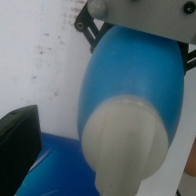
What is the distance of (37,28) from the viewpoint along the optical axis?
0.34 meters

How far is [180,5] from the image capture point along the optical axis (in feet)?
0.27

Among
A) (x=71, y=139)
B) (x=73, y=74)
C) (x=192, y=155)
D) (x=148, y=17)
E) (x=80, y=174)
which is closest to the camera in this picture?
(x=148, y=17)

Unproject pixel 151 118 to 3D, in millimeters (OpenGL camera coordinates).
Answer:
(20, -8, -75)

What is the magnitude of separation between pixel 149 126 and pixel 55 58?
301 millimetres

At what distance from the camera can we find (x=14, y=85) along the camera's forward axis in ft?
1.23

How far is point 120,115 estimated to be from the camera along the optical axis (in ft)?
0.25

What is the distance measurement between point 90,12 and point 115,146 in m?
0.06

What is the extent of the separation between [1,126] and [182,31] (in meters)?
0.09

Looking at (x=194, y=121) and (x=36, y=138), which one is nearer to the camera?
(x=36, y=138)

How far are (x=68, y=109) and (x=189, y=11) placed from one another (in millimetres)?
307

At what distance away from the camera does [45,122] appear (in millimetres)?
381

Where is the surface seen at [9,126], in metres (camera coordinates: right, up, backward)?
(-0.034, -0.011, -0.078)

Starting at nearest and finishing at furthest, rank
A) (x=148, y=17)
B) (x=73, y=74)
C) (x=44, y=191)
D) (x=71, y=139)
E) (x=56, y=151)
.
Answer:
1. (x=148, y=17)
2. (x=44, y=191)
3. (x=56, y=151)
4. (x=73, y=74)
5. (x=71, y=139)

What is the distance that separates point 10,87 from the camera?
1.232ft

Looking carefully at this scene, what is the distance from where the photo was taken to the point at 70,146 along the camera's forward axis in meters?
0.35

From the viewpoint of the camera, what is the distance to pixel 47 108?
0.37m

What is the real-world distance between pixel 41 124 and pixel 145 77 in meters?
0.32

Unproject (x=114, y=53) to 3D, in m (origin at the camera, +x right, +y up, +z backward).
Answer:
(0.009, 0.023, -0.102)

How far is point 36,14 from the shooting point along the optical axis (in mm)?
336

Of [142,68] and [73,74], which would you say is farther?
[73,74]

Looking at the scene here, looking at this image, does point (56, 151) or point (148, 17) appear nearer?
point (148, 17)

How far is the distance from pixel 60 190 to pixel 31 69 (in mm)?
213
